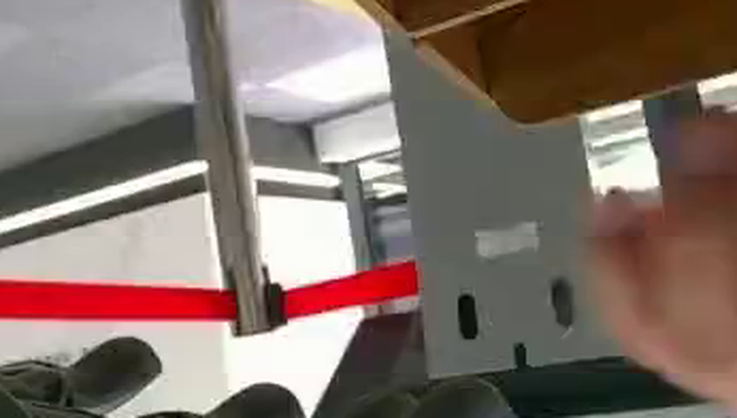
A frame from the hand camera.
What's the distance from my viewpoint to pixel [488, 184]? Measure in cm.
105.6 cm
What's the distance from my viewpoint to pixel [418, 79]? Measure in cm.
111.0 cm
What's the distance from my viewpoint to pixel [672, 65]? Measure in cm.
20.0 cm
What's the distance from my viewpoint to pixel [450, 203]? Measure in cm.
106.8 cm
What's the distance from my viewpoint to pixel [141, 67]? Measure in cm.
284.1 cm
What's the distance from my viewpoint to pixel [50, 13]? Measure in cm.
233.3 cm
